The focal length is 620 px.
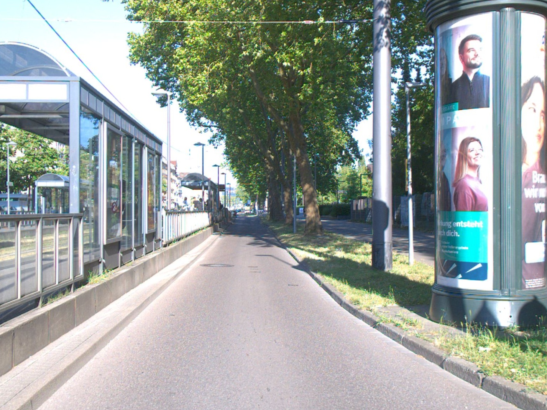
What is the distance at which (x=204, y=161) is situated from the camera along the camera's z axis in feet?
113

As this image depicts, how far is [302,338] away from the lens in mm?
7752

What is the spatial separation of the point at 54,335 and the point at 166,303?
3885mm

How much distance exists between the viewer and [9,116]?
31.6 feet

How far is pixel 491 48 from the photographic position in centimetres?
820

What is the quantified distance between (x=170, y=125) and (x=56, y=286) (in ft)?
41.8

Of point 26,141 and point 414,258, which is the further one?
point 26,141

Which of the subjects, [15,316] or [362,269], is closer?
[15,316]

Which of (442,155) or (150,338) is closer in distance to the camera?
(150,338)

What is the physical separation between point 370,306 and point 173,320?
310cm

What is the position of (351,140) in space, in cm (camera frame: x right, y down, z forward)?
(731, -581, 5863)

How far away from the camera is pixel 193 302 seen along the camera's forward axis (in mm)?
10522

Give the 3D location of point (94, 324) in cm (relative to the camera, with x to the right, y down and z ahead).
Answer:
(-222, 141, 762)

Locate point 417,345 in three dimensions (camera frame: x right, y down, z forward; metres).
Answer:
(1.69, 1.57, 7.34)

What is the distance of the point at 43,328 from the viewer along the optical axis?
20.2 ft

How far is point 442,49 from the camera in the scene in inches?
347

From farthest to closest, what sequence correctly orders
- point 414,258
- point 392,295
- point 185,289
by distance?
point 414,258 → point 185,289 → point 392,295

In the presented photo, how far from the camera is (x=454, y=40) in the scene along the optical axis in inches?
335

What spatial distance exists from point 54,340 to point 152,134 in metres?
8.62

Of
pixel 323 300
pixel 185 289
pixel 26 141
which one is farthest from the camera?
pixel 26 141

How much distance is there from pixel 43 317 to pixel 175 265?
10.0 metres

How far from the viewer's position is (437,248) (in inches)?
355

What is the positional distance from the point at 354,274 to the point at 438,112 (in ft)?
21.5
